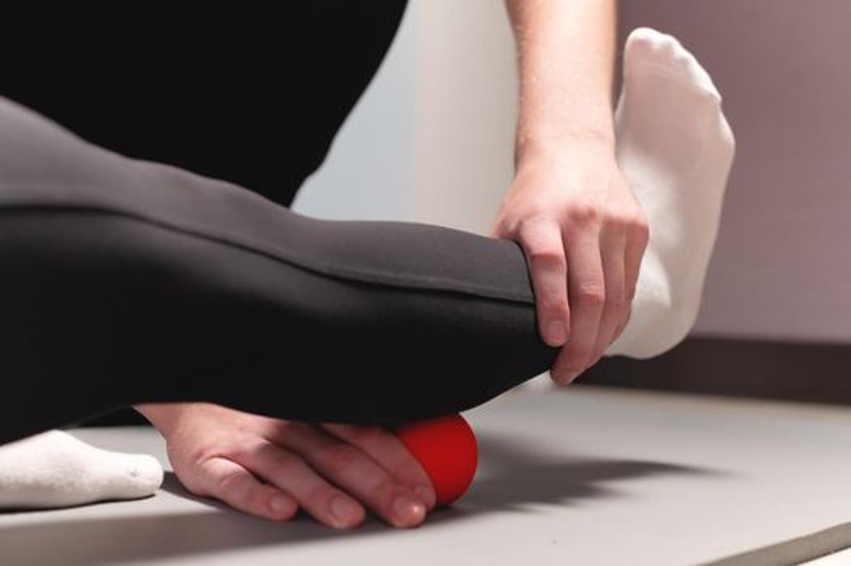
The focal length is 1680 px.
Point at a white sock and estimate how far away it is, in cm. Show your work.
Pixel: (670, 183)
Opposite edges: (667, 348), (670, 38)
Size in the image = √((670 - 667)² + (348 - 38)²) = 310 px
True size ≈ 23.6 cm
Depth = focal length · true size / size in the image = 1680 · 23.6 / 310 = 127.9 cm
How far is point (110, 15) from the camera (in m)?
1.259
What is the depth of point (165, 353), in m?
0.786
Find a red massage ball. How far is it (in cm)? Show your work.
Pixel: (444, 453)
Opposite edges: (424, 421), (463, 494)
Size in the image = √((463 - 424)² + (494 - 421)²) = 83 px
True size ≈ 4.6 cm
Depth = focal length · true size / size in the image = 1680 · 4.6 / 83 = 93.1 cm
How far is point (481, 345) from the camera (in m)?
0.917
